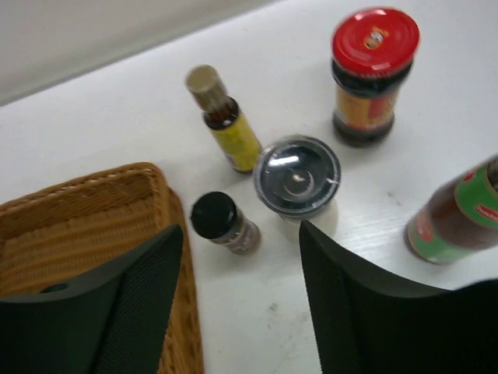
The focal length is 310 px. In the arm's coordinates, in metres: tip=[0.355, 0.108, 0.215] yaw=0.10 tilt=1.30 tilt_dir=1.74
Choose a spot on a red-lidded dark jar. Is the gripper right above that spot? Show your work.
Red-lidded dark jar: at (376, 40)
Spot straight below the gripper: (298, 280)
Offset right in the image ≈ 0.094 m
Offset up in the image ≈ 0.159 m
Image right, in the arm's axes = (cos(yaw), sin(yaw)) = (cos(0.10), sin(0.10)) = (0.995, 0.100)
Image up, in the arm's axes = (-sin(yaw), cos(yaw)) = (-0.100, 0.995)
Move = offset right * image right + offset up * image up = 0.094 * (0.995, 0.100) + 0.159 * (-0.100, 0.995) = (0.078, 0.168) m
Target = tip + move = (0.355, 0.108) + (0.078, 0.168) = (0.433, 0.276) m
Distance to move = sqrt(0.078^2 + 0.168^2) = 0.185 m
Lined up (within 0.02 m)? 0.185 >= 0.02, so no
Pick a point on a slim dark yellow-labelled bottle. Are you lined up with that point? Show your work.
Slim dark yellow-labelled bottle: at (227, 124)
Spot straight below the gripper: (298, 280)
Offset right in the image ≈ -0.039 m
Offset up in the image ≈ 0.129 m
Image right, in the arm's axes = (cos(yaw), sin(yaw)) = (cos(0.10), sin(0.10)) = (0.995, 0.100)
Image up, in the arm's axes = (-sin(yaw), cos(yaw)) = (-0.100, 0.995)
Move = offset right * image right + offset up * image up = -0.039 * (0.995, 0.100) + 0.129 * (-0.100, 0.995) = (-0.052, 0.124) m
Target = tip + move = (0.355, 0.108) + (-0.052, 0.124) = (0.303, 0.232) m
Distance to move = sqrt((-0.052)^2 + 0.124^2) = 0.134 m
Lined up (within 0.02 m)? 0.134 >= 0.02, so no
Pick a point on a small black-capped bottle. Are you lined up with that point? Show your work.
Small black-capped bottle: at (216, 218)
Spot straight below the gripper: (298, 280)
Offset right in the image ≈ -0.049 m
Offset up in the image ≈ 0.039 m
Image right, in the arm's axes = (cos(yaw), sin(yaw)) = (cos(0.10), sin(0.10)) = (0.995, 0.100)
Image up, in the arm's axes = (-sin(yaw), cos(yaw)) = (-0.100, 0.995)
Move = offset right * image right + offset up * image up = -0.049 * (0.995, 0.100) + 0.039 * (-0.100, 0.995) = (-0.053, 0.034) m
Target = tip + move = (0.355, 0.108) + (-0.053, 0.034) = (0.302, 0.142) m
Distance to move = sqrt((-0.053)^2 + 0.034^2) = 0.063 m
Lined up (within 0.02 m)? 0.063 >= 0.02, so no
